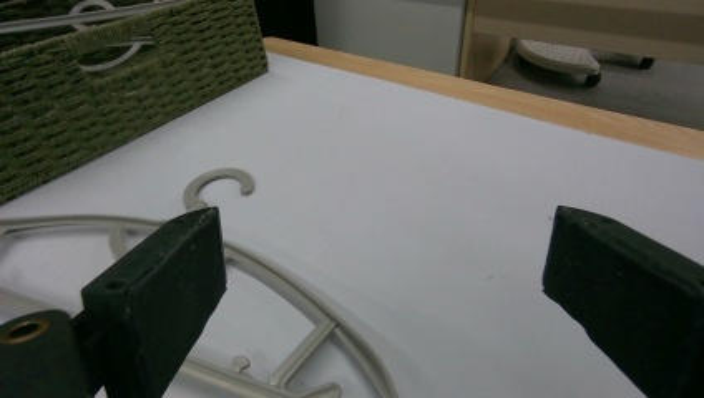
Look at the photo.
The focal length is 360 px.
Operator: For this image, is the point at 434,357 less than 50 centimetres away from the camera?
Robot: yes
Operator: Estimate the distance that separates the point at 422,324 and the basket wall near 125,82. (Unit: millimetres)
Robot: 398 millimetres
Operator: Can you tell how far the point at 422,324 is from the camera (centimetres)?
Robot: 22.9 centimetres
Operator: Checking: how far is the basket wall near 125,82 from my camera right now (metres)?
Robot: 0.396 metres
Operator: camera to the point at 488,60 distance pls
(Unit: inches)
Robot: 65.4 inches
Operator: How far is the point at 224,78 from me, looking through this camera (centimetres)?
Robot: 48.6 centimetres
